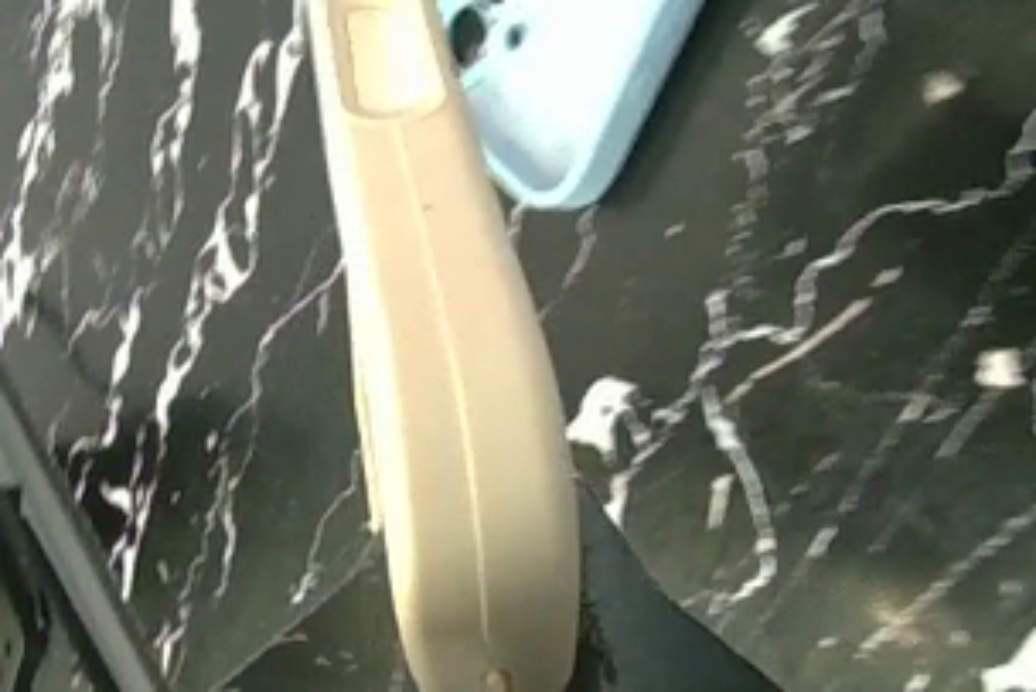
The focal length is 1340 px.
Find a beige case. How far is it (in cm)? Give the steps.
Location: (437, 281)
Edges: (347, 290), (518, 261)
Apparent size = sqrt((518 - 347)^2 + (290 - 261)^2) = 173 px
True size ≈ 1.2 cm
Depth = focal length * true size / apparent size = 1340 * 1.2 / 173 = 9.3 cm
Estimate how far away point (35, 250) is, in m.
0.508
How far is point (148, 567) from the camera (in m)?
0.440
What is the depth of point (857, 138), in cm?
23.9
